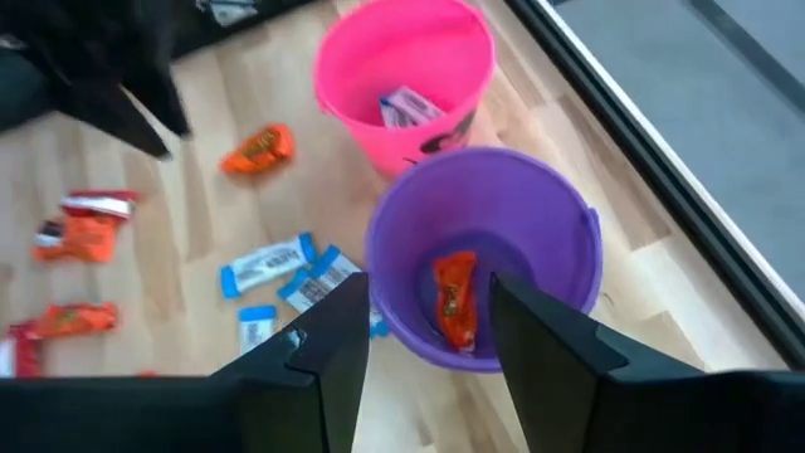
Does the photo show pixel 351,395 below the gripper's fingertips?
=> Yes.
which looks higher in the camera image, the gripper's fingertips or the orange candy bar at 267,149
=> The orange candy bar at 267,149.
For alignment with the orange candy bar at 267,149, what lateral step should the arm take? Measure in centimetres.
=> Left by 15.2 cm.
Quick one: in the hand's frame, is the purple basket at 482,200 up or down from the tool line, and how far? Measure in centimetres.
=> Down by 4.3 cm.
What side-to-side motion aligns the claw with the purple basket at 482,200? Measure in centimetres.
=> Right by 5.6 cm.
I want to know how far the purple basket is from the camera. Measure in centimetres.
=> 33.5 cm.
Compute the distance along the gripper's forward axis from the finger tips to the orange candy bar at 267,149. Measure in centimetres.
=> 33.9 cm.
